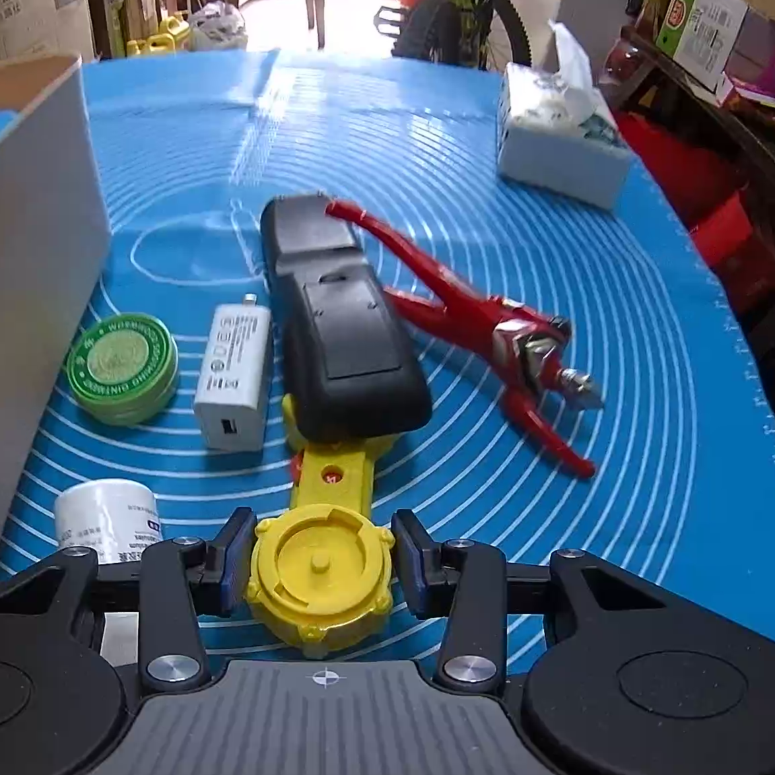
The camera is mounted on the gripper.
**I'd like the distance from the camera to the black remote seen at <341, 339>. In centimeters, please.**
18.1 cm

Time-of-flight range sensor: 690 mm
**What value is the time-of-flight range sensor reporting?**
The time-of-flight range sensor is reporting 690 mm.

**I'm trying to tell which is farther from the camera, the yellow toy seen at <322, 580> or the blue mat seen at <631, 405>.**
the blue mat

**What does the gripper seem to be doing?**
Grasping a yellow plastic object

**What's the range from the camera to the white charger seen at <234, 372> in centimeters?**
17.7 cm

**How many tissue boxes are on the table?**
One

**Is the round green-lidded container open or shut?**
Shut

